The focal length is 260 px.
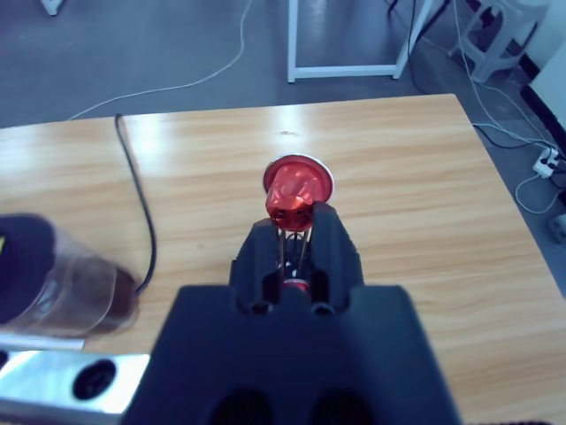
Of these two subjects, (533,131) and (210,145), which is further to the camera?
(533,131)

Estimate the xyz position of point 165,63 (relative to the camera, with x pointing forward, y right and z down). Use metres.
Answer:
(1.739, -0.832, -1.078)

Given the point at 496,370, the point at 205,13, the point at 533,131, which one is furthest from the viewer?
the point at 205,13

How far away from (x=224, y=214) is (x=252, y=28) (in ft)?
6.885

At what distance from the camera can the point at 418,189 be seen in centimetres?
46.0

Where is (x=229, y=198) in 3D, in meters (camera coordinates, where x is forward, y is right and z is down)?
(0.438, -0.102, -0.044)

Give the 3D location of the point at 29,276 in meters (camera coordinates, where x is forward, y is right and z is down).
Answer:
(0.208, -0.212, 0.042)

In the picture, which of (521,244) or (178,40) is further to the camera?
(178,40)

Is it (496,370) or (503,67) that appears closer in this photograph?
(496,370)

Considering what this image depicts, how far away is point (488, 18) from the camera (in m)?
1.710

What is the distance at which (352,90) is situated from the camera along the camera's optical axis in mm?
1672

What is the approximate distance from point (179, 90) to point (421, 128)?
1590 mm

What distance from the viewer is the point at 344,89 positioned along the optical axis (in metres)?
1.675

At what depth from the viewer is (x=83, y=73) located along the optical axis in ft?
5.495

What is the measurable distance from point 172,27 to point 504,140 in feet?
7.836

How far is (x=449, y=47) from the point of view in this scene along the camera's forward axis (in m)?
1.919

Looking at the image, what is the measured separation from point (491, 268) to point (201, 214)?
461mm

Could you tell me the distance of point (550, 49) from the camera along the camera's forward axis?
1542mm

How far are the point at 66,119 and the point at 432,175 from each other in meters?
1.927

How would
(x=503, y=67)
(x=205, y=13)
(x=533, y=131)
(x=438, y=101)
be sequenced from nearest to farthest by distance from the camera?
(x=438, y=101) → (x=533, y=131) → (x=503, y=67) → (x=205, y=13)

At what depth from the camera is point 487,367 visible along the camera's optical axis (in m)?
0.342

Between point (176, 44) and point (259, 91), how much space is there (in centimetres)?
76.8

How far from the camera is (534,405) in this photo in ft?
1.058
